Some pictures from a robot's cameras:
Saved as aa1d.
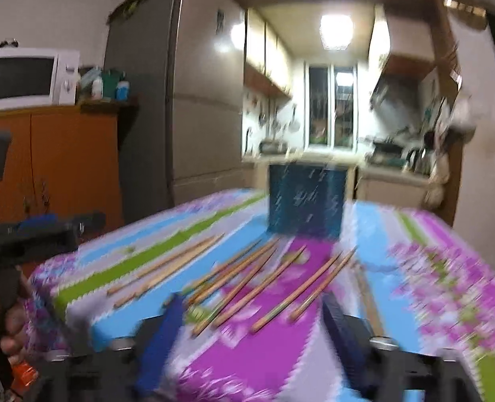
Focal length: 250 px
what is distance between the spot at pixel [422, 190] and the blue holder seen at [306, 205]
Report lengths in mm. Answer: roughly 1417 millimeters
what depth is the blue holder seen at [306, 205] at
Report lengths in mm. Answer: roughly 437 millimeters
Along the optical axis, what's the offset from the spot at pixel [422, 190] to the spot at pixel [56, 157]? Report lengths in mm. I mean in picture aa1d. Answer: roughly -675 millimeters
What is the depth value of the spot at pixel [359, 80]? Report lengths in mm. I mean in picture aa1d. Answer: roughly 3017 millimeters
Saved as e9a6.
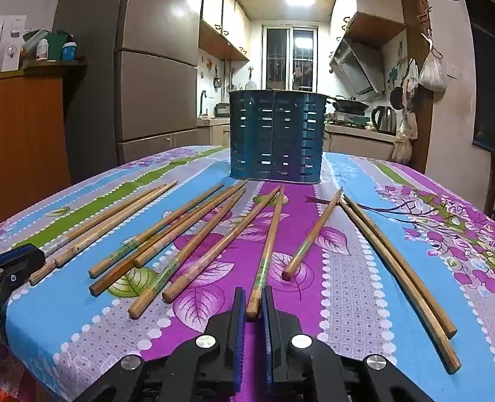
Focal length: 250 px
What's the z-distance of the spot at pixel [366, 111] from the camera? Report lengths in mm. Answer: roughly 2104 millimeters
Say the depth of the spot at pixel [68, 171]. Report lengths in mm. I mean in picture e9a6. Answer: roughly 793 millimeters
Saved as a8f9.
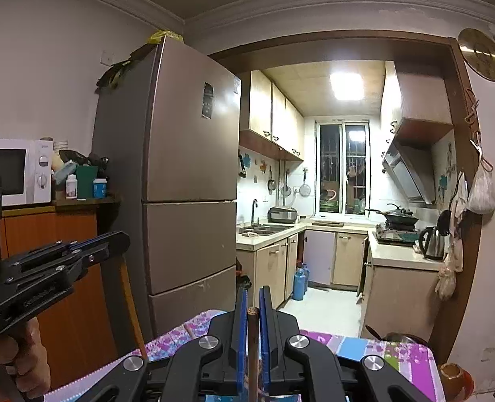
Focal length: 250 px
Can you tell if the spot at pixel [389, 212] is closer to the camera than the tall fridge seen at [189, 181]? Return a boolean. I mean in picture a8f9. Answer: false
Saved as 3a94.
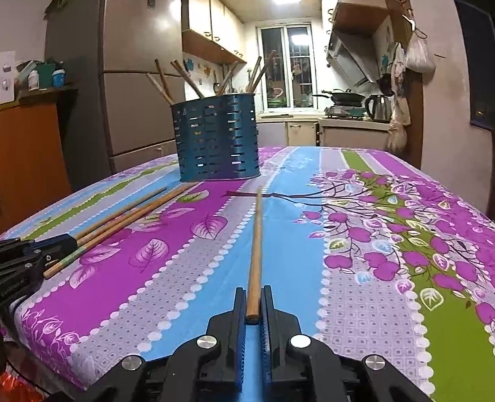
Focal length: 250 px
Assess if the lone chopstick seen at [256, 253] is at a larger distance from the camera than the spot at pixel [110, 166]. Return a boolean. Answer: false
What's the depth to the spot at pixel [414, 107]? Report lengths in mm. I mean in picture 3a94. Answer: roughly 1079 millimeters
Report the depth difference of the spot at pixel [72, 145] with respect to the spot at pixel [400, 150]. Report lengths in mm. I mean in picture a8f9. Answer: roughly -691 millimeters
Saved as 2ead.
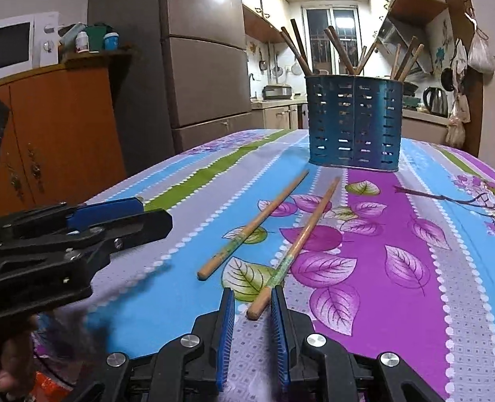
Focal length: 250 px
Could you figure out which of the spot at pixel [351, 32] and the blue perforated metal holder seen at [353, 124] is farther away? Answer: the spot at pixel [351, 32]
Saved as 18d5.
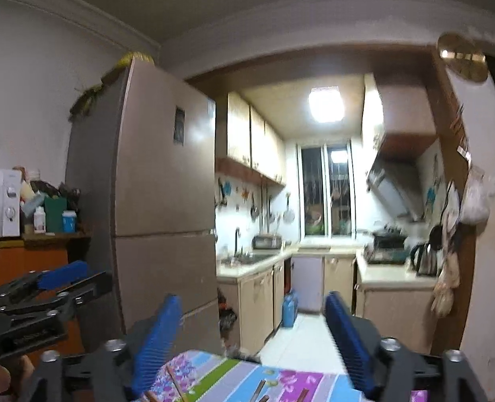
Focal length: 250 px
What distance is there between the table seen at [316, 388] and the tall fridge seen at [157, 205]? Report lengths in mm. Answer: roughly 802 millimeters
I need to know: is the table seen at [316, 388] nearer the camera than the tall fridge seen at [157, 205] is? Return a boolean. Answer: true
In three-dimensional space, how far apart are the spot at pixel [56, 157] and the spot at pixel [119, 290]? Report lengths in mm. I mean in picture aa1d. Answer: roughly 729 millimeters
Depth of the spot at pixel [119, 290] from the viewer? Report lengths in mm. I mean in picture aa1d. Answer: roughly 266 millimeters
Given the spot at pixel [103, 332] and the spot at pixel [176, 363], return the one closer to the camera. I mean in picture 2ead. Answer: the spot at pixel [176, 363]
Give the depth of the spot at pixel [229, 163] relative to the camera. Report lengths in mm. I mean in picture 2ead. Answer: roughly 412 millimeters
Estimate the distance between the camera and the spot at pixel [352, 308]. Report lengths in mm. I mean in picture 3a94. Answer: roughly 115 millimeters
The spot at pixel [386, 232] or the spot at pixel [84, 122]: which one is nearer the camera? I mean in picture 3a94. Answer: the spot at pixel [386, 232]
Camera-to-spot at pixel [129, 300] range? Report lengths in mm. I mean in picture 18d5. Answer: roughly 723 millimeters
